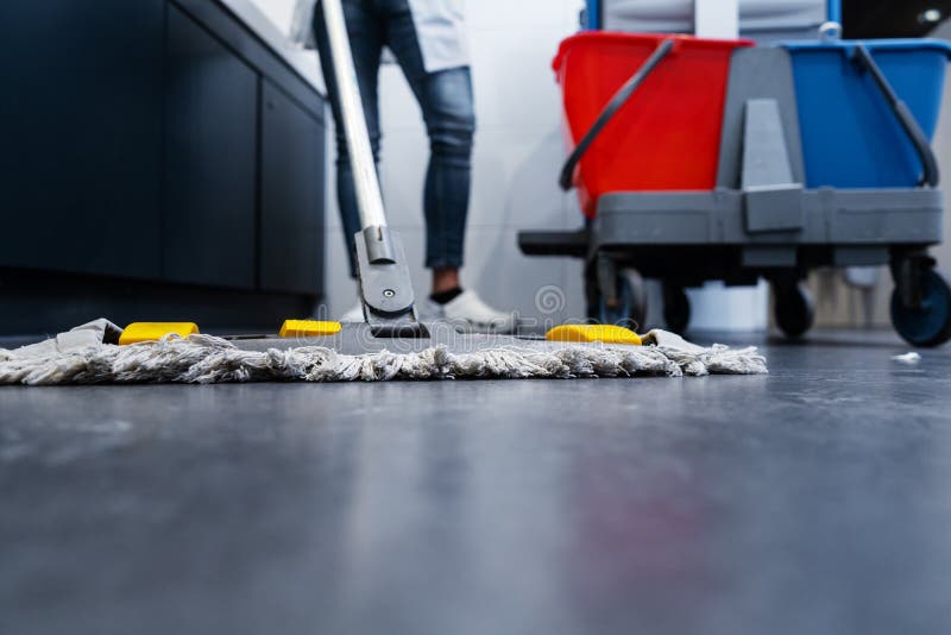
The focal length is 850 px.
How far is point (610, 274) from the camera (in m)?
1.418
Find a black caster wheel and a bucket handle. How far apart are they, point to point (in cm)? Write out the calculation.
Black caster wheel: pixel (622, 302), depth ≈ 144.6 cm
Bucket handle: pixel (612, 111), depth ≈ 129.4 cm
Offset across the image ≈ 29.3 cm
Depth offset = 144.6 − 129.4 = 15.2 cm
Straight-line distance = √(offset across the image² + depth offset²) = √(29.3² + 15.2²) = 33.0 cm
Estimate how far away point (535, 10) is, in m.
2.087
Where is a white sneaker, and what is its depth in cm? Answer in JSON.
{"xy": [474, 314], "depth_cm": 144.8}
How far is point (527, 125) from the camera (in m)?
2.090
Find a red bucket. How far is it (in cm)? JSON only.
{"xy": [649, 117], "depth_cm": 134.6}
